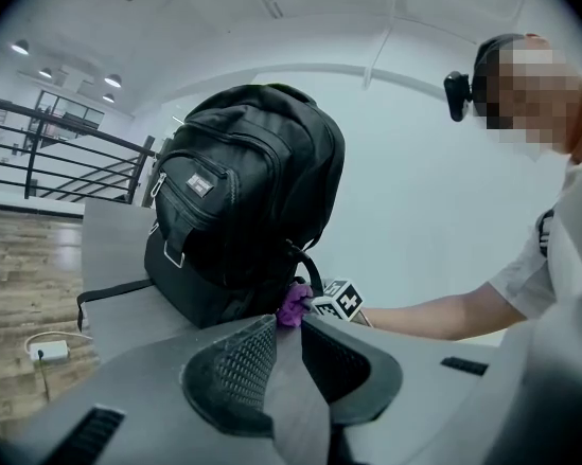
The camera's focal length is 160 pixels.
**Question:** The surface at 330,158 or the backpack at 242,206: which one is farther away from the camera?
Options: the surface at 330,158 | the backpack at 242,206
**Answer:** the surface at 330,158

**Question:** Which is further off, the surface at 420,182 or the small silver tag at 198,184?
Options: the surface at 420,182 | the small silver tag at 198,184
**Answer:** the surface at 420,182

**Question:** How distant is the small silver tag at 198,184 from the backpack at 242,206?
Options: 6.1 cm | 14.6 cm | 22.6 cm | 9.4 cm
**Answer:** 9.4 cm

**Question:** Give me the depth of the surface at 383,267.
Options: 39.0 cm | 22.9 cm | 113.6 cm | 66.6 cm
**Answer:** 66.6 cm

**Question:** Is the surface at 234,155 at less than 40 cm from the camera?
Options: No | Yes
**Answer:** Yes

**Question:** I want to know how far the surface at 148,321 is from the camera.
Options: 128.9 cm | 71.8 cm | 22.3 cm | 40.0 cm
**Answer:** 22.3 cm

**Question:** Find the distance between the surface at 420,182 and the surface at 148,321.
Options: 65.0 cm | 106.5 cm
**Answer:** 106.5 cm

**Question:** Please estimate how far the surface at 383,267 lies from the surface at 204,103.
Options: 83.3 cm | 54.0 cm | 197.8 cm | 128.3 cm
**Answer:** 83.3 cm

